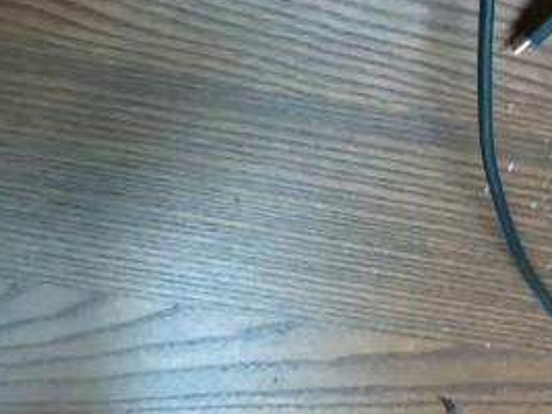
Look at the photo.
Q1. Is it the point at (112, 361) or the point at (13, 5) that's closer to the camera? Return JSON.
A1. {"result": "point at (13, 5)"}

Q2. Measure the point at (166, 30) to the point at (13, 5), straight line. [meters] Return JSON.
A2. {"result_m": 0.050}

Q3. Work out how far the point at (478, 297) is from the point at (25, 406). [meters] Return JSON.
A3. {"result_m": 0.196}

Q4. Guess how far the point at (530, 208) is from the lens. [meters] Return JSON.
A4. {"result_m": 0.268}

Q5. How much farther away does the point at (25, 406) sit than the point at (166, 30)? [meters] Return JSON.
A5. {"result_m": 0.058}

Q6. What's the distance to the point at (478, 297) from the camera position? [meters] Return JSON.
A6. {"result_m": 0.283}

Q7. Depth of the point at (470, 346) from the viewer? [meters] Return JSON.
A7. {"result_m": 0.294}

